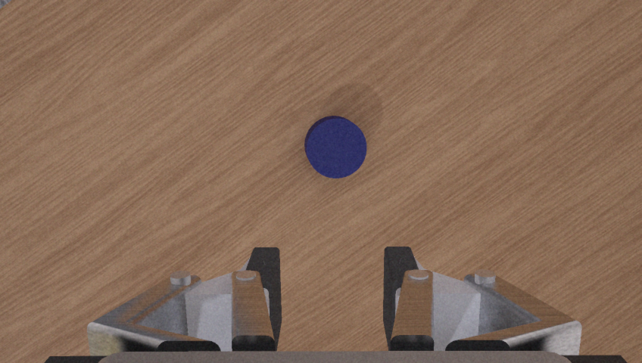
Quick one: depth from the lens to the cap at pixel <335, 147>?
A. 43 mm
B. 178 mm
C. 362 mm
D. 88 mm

C.

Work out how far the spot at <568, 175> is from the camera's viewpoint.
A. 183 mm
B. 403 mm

B.

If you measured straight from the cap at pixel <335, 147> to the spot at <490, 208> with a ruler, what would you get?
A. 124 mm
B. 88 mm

A.

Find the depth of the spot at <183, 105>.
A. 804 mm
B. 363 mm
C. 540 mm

B.

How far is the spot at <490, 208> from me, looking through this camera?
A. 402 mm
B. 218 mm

A.

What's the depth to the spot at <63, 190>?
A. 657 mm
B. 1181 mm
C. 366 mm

C.

